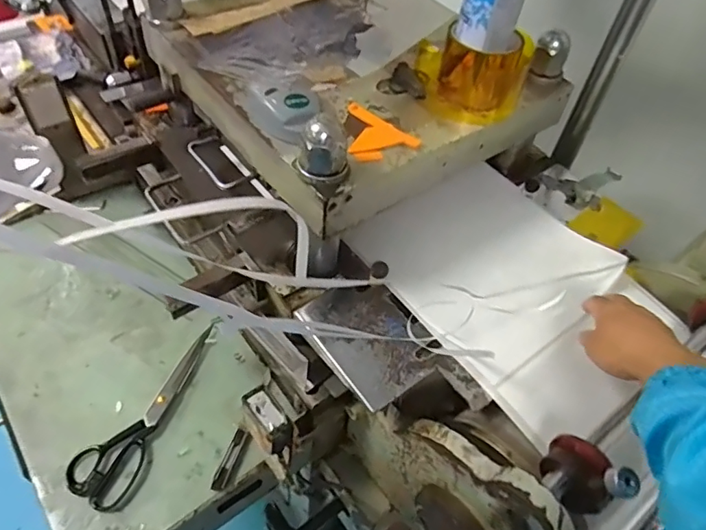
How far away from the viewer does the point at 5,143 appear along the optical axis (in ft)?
0.675

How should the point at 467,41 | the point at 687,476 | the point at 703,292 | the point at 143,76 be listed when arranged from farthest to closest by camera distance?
the point at 143,76, the point at 703,292, the point at 467,41, the point at 687,476

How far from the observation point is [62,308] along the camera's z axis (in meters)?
0.745

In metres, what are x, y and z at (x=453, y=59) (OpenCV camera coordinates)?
(0.119, -0.243, 0.617)

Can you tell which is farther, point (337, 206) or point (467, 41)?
point (467, 41)

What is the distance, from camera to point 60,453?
608mm

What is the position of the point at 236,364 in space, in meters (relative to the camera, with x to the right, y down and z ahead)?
(-0.158, 0.136, 0.706)

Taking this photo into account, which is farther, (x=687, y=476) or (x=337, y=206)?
(x=337, y=206)

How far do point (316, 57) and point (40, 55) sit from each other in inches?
28.11

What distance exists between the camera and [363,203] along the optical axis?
1.829 feet

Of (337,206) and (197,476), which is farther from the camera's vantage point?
(197,476)

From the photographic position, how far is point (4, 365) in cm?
68.2

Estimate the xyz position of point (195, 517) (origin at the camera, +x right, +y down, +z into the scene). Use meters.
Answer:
(-0.180, 0.288, 0.594)

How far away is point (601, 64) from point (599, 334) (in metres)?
0.444

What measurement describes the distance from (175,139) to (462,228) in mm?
423

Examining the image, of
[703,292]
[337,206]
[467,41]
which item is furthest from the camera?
[703,292]

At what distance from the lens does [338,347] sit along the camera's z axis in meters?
0.582

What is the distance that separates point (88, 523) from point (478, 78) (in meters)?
0.671

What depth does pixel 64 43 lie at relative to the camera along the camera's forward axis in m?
1.058

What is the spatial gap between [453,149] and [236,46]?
1.055ft

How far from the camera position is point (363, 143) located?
1.863 ft

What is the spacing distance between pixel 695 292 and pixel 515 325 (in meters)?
0.244

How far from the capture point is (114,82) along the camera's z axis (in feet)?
2.925
